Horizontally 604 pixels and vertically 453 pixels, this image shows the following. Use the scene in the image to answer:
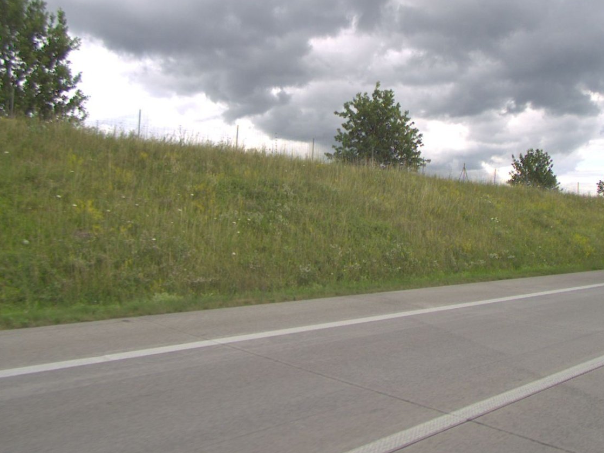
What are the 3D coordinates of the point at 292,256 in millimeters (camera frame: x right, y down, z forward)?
(-318, 930, 17490)

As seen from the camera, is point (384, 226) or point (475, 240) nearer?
point (384, 226)

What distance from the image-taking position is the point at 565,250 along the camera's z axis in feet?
94.8

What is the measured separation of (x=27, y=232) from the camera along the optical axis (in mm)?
13828

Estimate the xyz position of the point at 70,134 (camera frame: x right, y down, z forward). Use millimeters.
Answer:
(-8729, -3348, 20565)

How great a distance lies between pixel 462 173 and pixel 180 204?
82.8 ft

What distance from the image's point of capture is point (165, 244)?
15.3m

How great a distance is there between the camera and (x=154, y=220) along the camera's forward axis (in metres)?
15.9

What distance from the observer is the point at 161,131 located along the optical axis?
76.8ft

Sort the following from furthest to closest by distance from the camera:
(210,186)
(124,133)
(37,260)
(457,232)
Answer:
(457,232) > (124,133) > (210,186) > (37,260)

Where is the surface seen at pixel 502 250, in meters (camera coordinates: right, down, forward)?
(9.44, 1.07, 24.92)

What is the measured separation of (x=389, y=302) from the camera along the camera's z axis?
1121 centimetres

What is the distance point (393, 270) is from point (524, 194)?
2617 cm

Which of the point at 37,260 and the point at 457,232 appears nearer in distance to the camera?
the point at 37,260

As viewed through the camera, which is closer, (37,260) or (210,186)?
(37,260)

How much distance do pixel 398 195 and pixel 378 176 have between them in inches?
82.4

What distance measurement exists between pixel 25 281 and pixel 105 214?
14.6 ft

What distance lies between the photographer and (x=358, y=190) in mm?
26233

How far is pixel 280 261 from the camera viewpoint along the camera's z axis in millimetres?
16913

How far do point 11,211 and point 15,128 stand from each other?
19.8 feet

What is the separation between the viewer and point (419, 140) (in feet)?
124

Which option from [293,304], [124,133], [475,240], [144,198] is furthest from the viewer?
[475,240]

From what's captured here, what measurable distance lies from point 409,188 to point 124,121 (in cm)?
1542
